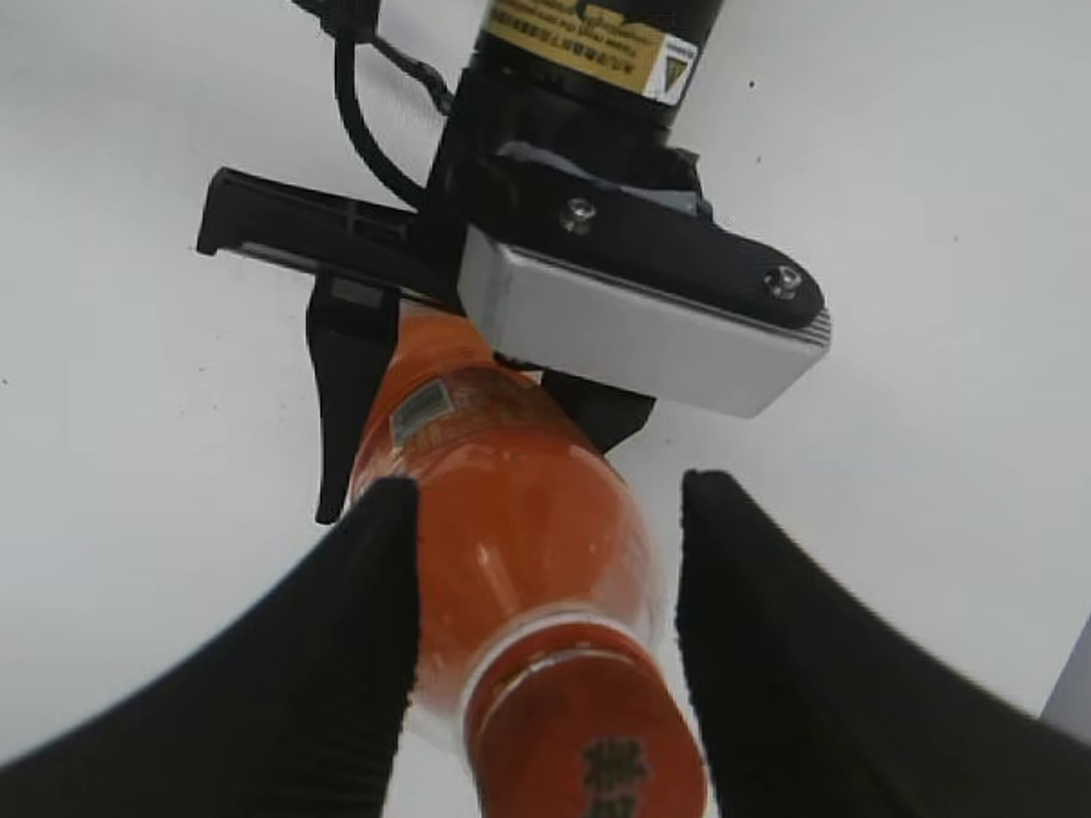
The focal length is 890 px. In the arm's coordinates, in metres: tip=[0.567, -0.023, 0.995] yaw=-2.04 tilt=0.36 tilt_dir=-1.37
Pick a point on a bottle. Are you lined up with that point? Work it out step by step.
Bottle: at (538, 674)
Spot straight below the gripper: (518, 490)
Error right in the picture ≈ -0.007 m, after correcting for the viewing angle (in raw pixels, the point is right of the landing spot)
Error up in the picture ≈ -0.010 m
Picture right, in the arm's axes = (cos(yaw), sin(yaw)) = (cos(-2.04), sin(-2.04)) = (-0.452, -0.892)
Picture up, in the arm's axes = (-sin(yaw), cos(yaw)) = (0.892, -0.452)
Move = error right × picture right + error up × picture up = -0.007 × (-0.452, -0.892) + (-0.010) × (0.892, -0.452) = (-0.006, 0.011) m
Target = tip + move = (0.567, -0.023) + (-0.006, 0.011) = (0.561, -0.012) m
Distance to move = √((-0.006)² + 0.011²) = 0.013 m
Lined up (within 0.02 m)? 0.013 < 0.02, so yes
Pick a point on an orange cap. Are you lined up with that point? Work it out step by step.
Orange cap: at (583, 737)
Spot straight below the gripper: (518, 490)
Error right in the picture ≈ -0.004 m
Error up in the picture ≈ -0.014 m
Picture right, in the arm's axes = (cos(yaw), sin(yaw)) = (cos(-2.04), sin(-2.04)) = (-0.452, -0.892)
Picture up, in the arm's axes = (-sin(yaw), cos(yaw)) = (0.892, -0.452)
Move = error right × picture right + error up × picture up = -0.004 × (-0.452, -0.892) + (-0.014) × (0.892, -0.452) = (-0.011, 0.010) m
Target = tip + move = (0.567, -0.023) + (-0.011, 0.010) = (0.556, -0.013) m
Distance to move = √((-0.011)² + 0.010²) = 0.015 m
Lined up (within 0.02 m)? 0.015 < 0.02, so yes
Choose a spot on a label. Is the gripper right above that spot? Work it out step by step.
Label: at (590, 40)
Spot straight below the gripper: (518, 490)
Error right in the picture ≈ 0.034 m
Error up in the picture ≈ 0.077 m
Picture right, in the arm's axes = (cos(yaw), sin(yaw)) = (cos(-2.04), sin(-2.04)) = (-0.452, -0.892)
Picture up, in the arm's axes = (-sin(yaw), cos(yaw)) = (0.892, -0.452)
Move = error right × picture right + error up × picture up = 0.034 × (-0.452, -0.892) + 0.077 × (0.892, -0.452) = (0.053, -0.065) m
Target = tip + move = (0.567, -0.023) + (0.053, -0.065) = (0.620, -0.088) m
Distance to move = √(0.053² + (-0.065)²) = 0.084 m
Lined up (within 0.02 m)? 0.084 ≥ 0.02, so no
